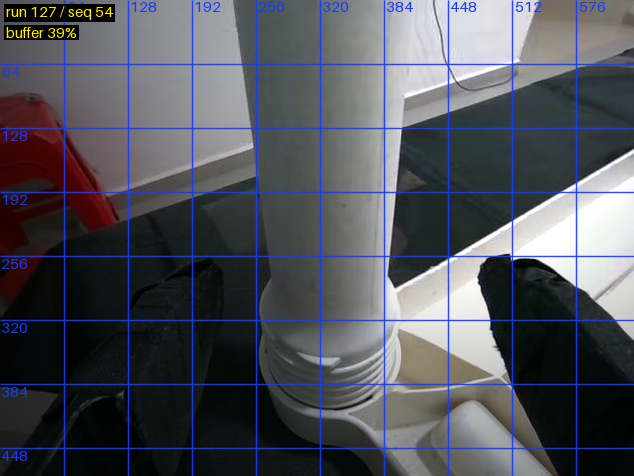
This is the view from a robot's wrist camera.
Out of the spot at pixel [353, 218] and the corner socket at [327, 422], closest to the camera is the spot at pixel [353, 218].
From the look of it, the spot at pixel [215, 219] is 277 mm from the camera.
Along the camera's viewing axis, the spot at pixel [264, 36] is 86 mm out.
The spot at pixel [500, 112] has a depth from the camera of 405 mm.
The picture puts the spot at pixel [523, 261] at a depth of 92 mm.
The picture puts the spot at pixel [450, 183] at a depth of 315 mm.
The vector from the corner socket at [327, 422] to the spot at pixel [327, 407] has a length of 7 mm.
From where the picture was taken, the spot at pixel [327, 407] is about 153 mm away.
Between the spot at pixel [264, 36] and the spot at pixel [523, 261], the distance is 77 mm.
